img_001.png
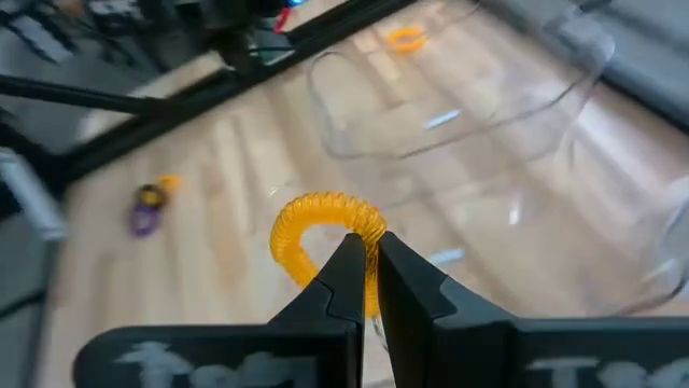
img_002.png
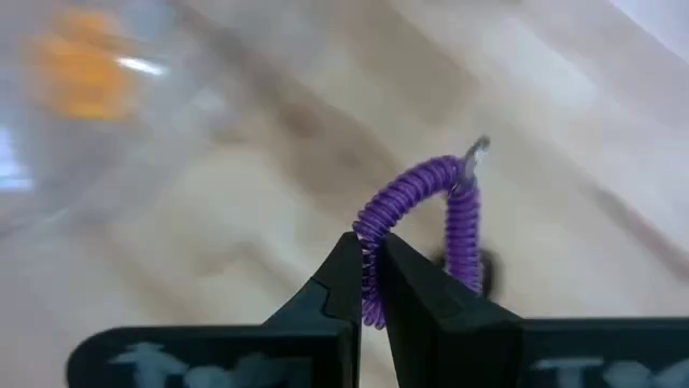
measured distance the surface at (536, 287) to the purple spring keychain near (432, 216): 8.1cm.
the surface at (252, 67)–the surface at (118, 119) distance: 10.7cm.
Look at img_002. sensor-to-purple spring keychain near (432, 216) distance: 23.3cm.
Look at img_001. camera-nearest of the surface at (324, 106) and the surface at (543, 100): The surface at (543, 100).
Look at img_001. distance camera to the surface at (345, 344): 3.5cm.
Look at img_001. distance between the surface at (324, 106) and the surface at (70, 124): 49.9cm.
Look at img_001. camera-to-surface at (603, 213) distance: 31.5cm.
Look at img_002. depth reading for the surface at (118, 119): 25.6cm.
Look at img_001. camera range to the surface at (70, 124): 64.5cm.
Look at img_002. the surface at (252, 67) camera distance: 24.6cm.
